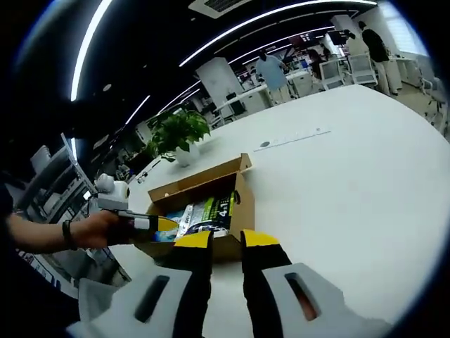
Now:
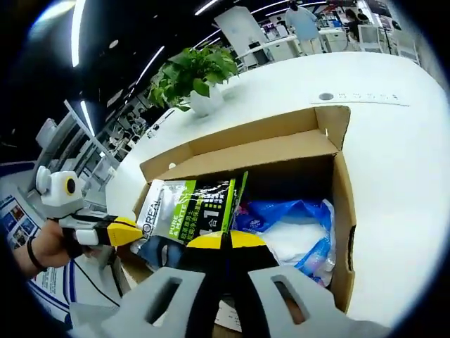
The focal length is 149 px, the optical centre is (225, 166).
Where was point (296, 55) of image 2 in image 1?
[267, 102]
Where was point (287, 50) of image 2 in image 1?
[259, 99]
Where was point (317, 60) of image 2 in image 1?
[270, 113]
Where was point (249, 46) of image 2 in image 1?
[227, 98]
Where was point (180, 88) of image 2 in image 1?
[169, 144]
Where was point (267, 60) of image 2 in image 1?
[243, 109]
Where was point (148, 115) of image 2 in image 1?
[131, 163]
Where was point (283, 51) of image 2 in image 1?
[255, 101]
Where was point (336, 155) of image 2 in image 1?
[236, 172]
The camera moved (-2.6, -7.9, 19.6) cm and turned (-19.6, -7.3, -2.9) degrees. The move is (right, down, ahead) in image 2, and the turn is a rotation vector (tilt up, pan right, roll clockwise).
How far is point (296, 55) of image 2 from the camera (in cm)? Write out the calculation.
Match in image 1: (267, 102)
Lens distortion: too large to triangulate
Depth by eye ≈ 207.8 cm
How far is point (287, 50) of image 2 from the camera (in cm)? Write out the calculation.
Match in image 1: (259, 99)
Lens distortion: too large to triangulate
Depth by eye ≈ 195.6 cm
